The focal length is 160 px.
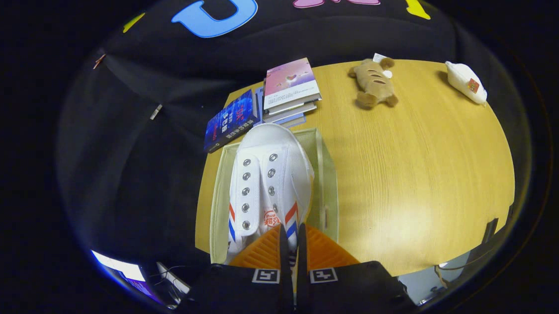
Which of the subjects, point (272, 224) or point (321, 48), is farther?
point (321, 48)

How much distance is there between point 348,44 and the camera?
0.478 meters

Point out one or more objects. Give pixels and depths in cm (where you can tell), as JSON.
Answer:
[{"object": "brown plush toy", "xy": [374, 82], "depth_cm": 35.2}, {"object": "dark blue book", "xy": [230, 120], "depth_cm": 55.9}, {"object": "white shoe", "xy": [269, 179], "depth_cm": 15.1}, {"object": "clear storage box", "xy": [326, 174]}, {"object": "table", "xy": [419, 174], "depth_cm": 26.8}]

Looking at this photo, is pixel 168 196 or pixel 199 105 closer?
pixel 168 196

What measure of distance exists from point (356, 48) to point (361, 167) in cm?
59.8

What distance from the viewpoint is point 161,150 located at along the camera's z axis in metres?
0.764

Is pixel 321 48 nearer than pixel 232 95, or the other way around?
pixel 321 48

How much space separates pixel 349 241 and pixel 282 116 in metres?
0.410

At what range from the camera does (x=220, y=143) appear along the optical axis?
59.0cm

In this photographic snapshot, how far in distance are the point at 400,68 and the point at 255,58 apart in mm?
611

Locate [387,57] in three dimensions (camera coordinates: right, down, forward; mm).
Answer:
(336, -381, 344)

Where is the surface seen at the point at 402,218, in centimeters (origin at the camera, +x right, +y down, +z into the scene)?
(25.8, 15.1, 25.1)

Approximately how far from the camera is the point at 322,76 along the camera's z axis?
0.542m

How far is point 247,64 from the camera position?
64.7cm

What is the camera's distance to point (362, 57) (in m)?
0.523

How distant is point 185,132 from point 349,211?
1.034 meters

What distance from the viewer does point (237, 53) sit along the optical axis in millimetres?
574

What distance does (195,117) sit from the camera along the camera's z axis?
0.927 metres
